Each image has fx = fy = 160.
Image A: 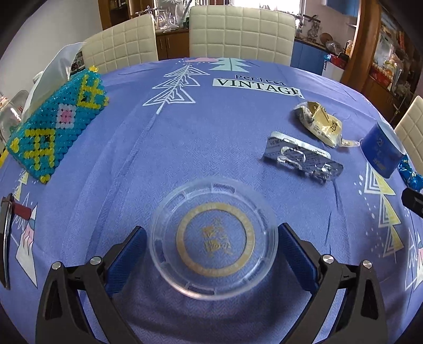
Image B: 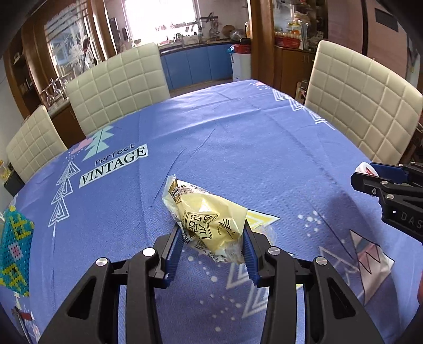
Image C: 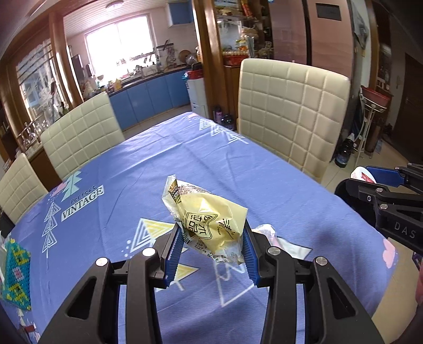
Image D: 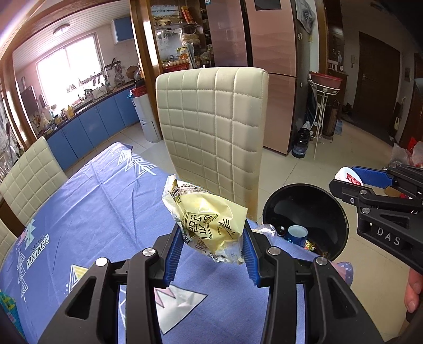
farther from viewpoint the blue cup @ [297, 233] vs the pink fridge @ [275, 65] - the pink fridge
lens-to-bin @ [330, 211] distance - 34.8 centimetres
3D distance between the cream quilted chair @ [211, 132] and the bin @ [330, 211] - 39.9 centimetres
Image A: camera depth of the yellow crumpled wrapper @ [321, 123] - 16.2 centimetres
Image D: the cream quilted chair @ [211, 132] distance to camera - 43.9 centimetres
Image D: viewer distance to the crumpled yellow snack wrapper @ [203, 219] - 10.4 centimetres
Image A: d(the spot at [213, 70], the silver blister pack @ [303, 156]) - 28.7 centimetres
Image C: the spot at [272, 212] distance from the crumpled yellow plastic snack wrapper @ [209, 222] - 18.0 centimetres
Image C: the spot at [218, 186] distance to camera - 30.8 centimetres
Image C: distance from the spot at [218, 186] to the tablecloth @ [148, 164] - 19.9 centimetres
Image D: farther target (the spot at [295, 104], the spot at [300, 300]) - the spot at [295, 104]
